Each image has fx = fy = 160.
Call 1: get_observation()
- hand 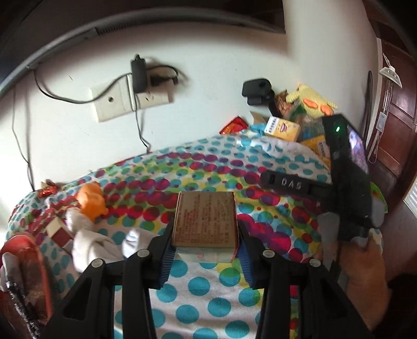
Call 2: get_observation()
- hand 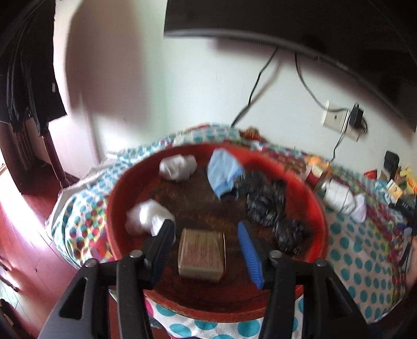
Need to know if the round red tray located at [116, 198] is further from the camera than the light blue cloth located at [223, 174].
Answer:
No.
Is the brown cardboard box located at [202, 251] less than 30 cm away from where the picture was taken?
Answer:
Yes.
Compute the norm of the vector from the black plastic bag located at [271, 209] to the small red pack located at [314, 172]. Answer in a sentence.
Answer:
That's roughly 16.8 cm.
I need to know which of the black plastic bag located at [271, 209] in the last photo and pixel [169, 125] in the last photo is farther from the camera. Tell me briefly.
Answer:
Pixel [169, 125] in the last photo.
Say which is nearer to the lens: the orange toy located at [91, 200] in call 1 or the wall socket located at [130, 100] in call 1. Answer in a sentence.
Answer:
The closer one is the orange toy.
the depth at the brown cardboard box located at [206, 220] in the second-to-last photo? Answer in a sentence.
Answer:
The depth is 10.4 cm.
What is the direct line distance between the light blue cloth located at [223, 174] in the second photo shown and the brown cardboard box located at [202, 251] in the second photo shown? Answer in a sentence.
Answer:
They're about 15.9 cm apart.
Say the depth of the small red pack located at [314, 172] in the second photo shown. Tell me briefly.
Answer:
28.5 cm from the camera.
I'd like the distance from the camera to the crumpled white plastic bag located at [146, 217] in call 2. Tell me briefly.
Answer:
Roughly 17.8 cm from the viewpoint.
